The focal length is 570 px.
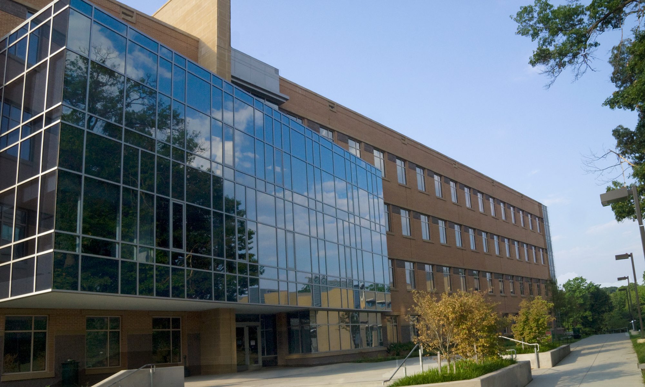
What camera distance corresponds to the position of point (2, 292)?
56.7 ft

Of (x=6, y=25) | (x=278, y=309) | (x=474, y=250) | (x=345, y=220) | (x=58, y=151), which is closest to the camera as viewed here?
(x=58, y=151)

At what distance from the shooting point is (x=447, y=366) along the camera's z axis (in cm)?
1748

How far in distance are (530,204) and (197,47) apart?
51.5 m

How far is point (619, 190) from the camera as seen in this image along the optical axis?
55.5 ft

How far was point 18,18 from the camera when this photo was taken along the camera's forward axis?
68.3ft

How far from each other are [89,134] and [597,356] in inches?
1000

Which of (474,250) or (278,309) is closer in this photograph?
(278,309)

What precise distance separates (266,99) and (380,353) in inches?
658

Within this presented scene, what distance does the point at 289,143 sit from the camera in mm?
28609

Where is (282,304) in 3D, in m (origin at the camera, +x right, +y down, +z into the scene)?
(-1.77, 4.96, 25.30)

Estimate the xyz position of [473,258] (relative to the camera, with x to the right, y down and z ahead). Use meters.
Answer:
(13.40, 5.75, 50.47)

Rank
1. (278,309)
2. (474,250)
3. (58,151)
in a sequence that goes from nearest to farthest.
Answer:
(58,151), (278,309), (474,250)

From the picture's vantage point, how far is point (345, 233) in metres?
31.9

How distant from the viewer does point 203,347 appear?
2527 centimetres

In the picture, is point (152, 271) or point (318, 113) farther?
point (318, 113)

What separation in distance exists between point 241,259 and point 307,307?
5.32 metres

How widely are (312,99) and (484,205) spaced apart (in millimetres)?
26925

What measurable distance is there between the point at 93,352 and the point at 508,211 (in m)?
49.3

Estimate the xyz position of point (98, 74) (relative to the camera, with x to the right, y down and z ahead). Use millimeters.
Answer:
(-7437, -3957, 18859)

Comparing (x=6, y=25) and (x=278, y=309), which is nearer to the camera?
(x=6, y=25)

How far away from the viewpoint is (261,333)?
28953 mm

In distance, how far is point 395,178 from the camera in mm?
42031
